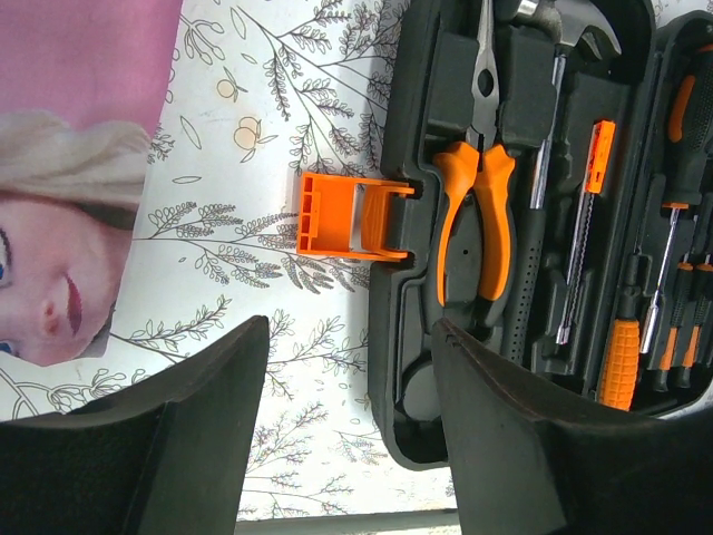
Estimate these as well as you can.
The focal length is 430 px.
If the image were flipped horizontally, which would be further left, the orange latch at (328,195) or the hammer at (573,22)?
the hammer
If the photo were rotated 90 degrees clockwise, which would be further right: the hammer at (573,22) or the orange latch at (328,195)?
the hammer
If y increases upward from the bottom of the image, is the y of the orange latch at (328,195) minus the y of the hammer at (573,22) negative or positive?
negative
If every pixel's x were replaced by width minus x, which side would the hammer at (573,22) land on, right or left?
left
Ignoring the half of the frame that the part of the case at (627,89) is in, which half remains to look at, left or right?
left
